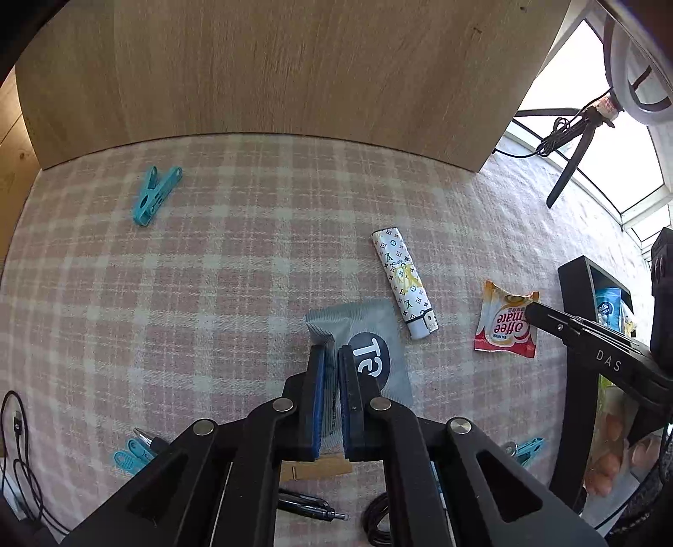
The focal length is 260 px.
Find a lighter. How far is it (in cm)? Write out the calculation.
Location: (403, 282)
Edges: (383, 229), (426, 336)
Apparent size = sqrt((426 - 383)^2 + (336 - 229)^2) = 115 px
True size ≈ 8.0 cm
Depth = focal length * true size / apparent size = 260 * 8.0 / 115 = 18.1 cm
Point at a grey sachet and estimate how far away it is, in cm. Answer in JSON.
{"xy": [370, 335], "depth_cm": 15.8}
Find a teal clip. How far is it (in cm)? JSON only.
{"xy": [155, 194], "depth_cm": 14.9}
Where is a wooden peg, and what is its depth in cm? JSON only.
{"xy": [320, 469], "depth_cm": 12.2}
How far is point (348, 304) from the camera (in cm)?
16.4
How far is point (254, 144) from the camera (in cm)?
19.1
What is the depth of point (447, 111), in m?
0.18
